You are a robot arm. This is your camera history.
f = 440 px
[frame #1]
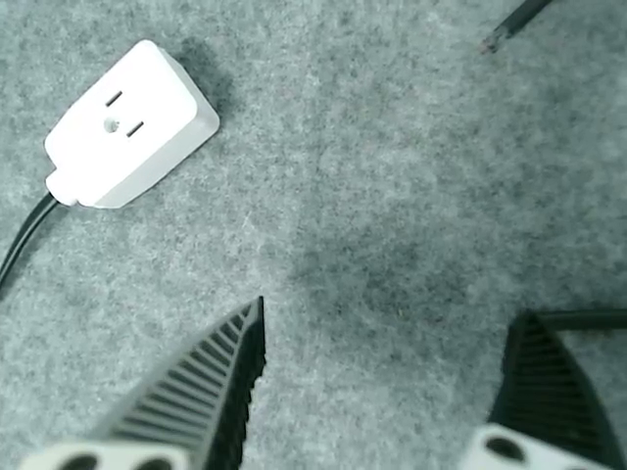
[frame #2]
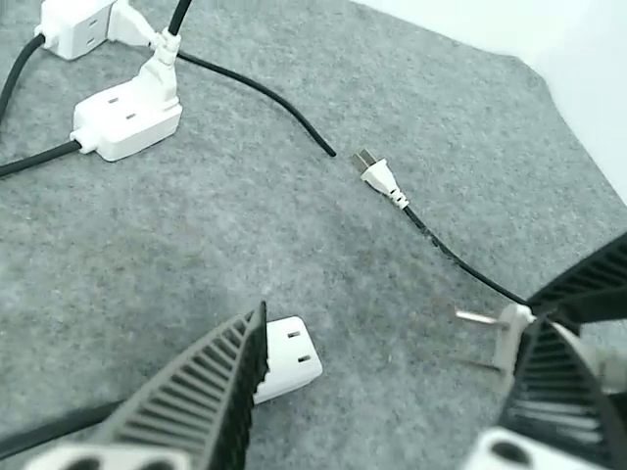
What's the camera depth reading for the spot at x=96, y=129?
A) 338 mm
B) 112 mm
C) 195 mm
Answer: C) 195 mm
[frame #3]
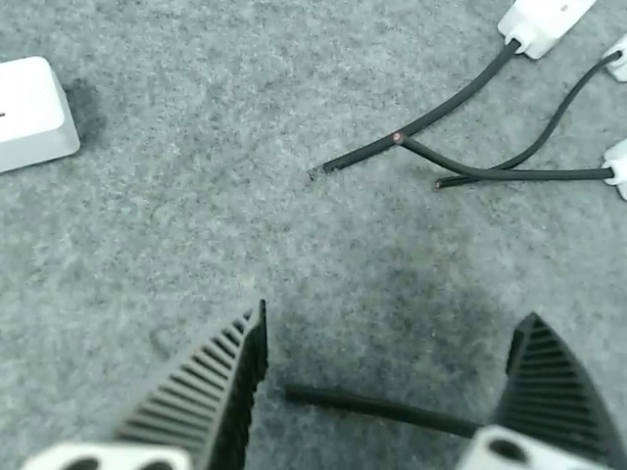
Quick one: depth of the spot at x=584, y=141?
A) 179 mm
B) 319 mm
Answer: A) 179 mm
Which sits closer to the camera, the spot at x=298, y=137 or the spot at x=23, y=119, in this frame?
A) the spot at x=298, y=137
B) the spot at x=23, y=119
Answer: B) the spot at x=23, y=119
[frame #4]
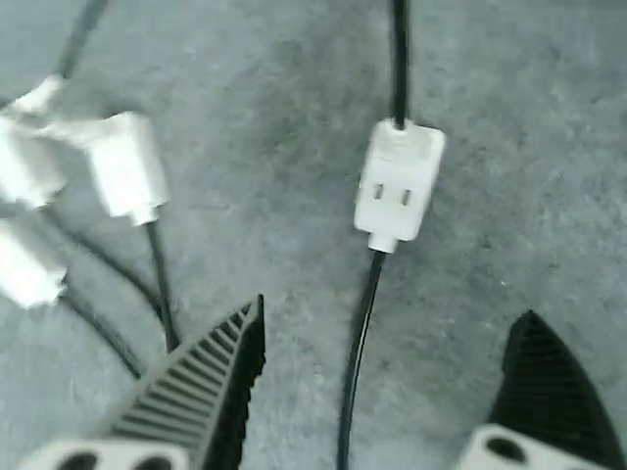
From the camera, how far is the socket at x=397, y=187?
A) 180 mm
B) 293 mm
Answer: A) 180 mm
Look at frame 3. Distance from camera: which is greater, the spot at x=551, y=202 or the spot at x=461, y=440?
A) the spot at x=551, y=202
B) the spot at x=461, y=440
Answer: A) the spot at x=551, y=202
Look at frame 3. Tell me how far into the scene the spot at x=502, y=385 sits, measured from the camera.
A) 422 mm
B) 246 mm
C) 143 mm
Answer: C) 143 mm
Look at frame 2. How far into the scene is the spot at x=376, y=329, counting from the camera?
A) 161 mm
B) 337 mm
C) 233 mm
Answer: C) 233 mm
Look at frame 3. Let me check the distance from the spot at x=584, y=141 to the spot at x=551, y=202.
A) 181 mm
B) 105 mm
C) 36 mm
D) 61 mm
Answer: C) 36 mm
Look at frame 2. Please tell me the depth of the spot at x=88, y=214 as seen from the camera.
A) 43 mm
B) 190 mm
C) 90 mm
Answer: B) 190 mm
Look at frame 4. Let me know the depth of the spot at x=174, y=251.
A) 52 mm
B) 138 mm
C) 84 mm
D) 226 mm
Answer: D) 226 mm
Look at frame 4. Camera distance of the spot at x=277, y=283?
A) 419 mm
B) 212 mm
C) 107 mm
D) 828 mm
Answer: B) 212 mm
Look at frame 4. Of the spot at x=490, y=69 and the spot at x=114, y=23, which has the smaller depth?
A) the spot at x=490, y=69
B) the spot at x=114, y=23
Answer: A) the spot at x=490, y=69
